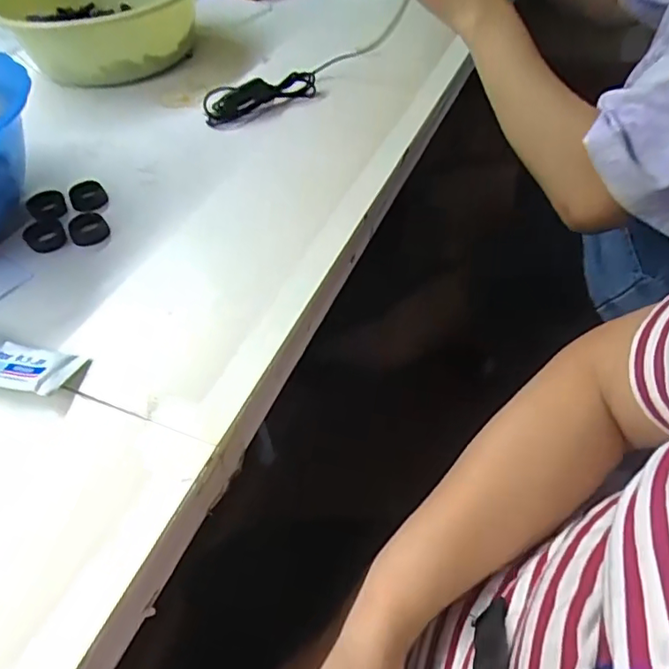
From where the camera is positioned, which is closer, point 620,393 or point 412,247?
point 620,393

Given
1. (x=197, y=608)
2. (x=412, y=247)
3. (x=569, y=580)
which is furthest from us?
(x=412, y=247)

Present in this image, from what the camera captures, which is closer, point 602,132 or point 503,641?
point 503,641

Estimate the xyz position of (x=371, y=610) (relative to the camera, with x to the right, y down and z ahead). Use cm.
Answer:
(2.1, 16.1, 31.9)

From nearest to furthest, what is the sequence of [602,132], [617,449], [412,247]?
1. [617,449]
2. [602,132]
3. [412,247]

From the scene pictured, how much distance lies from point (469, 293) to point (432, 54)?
53.6cm

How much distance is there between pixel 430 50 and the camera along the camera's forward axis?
0.592m

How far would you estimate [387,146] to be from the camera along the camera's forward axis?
0.563m

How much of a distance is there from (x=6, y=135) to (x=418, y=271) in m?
0.742

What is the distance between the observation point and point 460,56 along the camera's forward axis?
1.937 feet

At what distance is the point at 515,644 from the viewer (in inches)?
11.04

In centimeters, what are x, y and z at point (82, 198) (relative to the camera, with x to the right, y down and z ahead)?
(-21.0, -11.4, 45.6)

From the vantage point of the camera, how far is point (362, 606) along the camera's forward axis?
32.0 centimetres

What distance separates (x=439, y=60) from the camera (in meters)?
0.612

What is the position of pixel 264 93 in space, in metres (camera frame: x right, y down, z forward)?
(-0.070, -0.242, 0.548)

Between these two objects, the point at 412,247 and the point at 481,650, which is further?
the point at 412,247

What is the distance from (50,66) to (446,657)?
2.233ft

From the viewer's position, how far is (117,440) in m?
0.309

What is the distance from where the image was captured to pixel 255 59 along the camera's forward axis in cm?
63.1

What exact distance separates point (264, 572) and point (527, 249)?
28.25 inches

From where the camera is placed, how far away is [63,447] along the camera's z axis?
31.6cm

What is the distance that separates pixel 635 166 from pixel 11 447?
1.543ft

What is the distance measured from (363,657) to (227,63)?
2.070 feet
